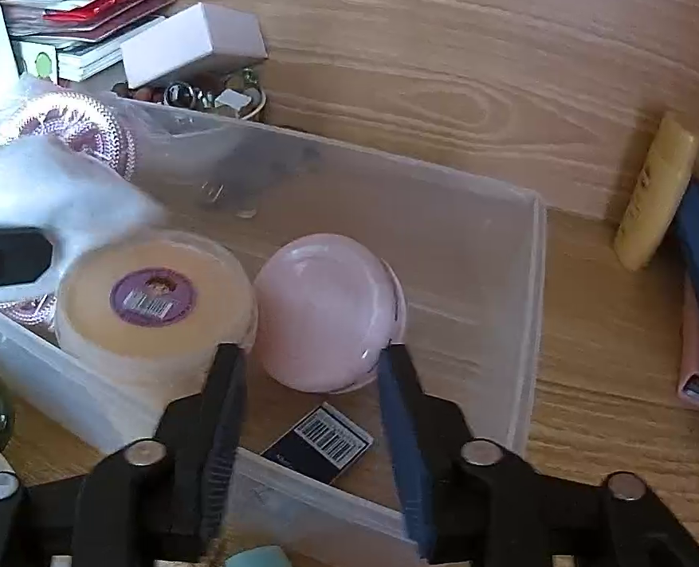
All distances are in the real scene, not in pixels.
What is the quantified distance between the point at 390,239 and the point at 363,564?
157 mm

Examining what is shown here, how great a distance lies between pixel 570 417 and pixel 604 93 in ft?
0.672

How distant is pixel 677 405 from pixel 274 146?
0.253 meters

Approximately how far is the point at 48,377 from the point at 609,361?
258 mm

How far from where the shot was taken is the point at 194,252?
17.1 cm

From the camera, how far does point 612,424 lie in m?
0.208

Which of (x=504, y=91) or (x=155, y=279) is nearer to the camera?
(x=155, y=279)

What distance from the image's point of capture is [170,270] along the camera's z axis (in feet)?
0.539

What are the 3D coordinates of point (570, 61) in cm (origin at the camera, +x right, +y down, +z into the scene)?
(14.4, -13.7, 26.9)

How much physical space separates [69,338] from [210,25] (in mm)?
209

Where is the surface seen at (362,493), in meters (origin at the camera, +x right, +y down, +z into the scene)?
(0.006, 0.081, 0.179)

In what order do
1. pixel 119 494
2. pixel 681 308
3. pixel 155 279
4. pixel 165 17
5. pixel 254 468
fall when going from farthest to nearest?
pixel 165 17 > pixel 681 308 > pixel 155 279 > pixel 254 468 > pixel 119 494

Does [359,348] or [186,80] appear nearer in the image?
[359,348]

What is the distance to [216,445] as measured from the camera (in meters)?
0.083

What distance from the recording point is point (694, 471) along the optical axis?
0.609 ft

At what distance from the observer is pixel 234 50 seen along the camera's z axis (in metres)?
0.284

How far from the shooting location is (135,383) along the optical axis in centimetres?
13.1

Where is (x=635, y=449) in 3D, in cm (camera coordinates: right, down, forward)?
(13.7, 8.1, 19.7)

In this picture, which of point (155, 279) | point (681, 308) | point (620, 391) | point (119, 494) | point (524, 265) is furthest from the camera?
point (681, 308)

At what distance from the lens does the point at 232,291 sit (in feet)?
0.529

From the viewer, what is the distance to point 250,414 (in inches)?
7.86

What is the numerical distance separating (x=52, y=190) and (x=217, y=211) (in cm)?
14.7

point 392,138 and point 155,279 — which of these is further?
point 392,138
